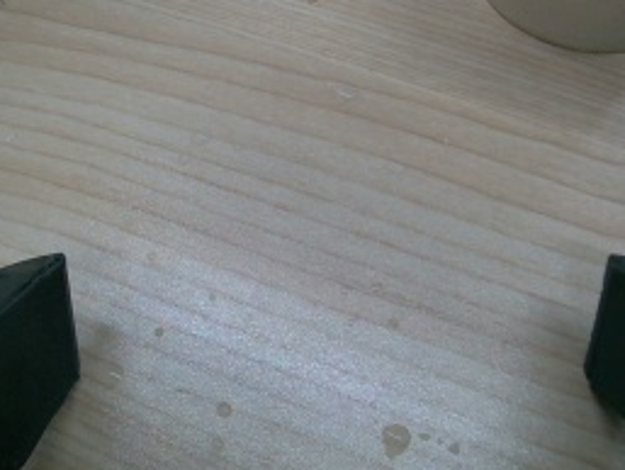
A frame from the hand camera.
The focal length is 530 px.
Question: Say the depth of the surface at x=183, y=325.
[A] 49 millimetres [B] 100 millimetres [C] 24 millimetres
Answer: [B] 100 millimetres

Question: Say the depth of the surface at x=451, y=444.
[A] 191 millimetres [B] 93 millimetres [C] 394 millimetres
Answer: [B] 93 millimetres

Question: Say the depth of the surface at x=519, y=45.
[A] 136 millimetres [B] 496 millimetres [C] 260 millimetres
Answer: [A] 136 millimetres

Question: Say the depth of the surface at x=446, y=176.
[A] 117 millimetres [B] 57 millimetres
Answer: [A] 117 millimetres

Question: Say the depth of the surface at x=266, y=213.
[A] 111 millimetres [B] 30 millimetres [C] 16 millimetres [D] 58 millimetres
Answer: [A] 111 millimetres

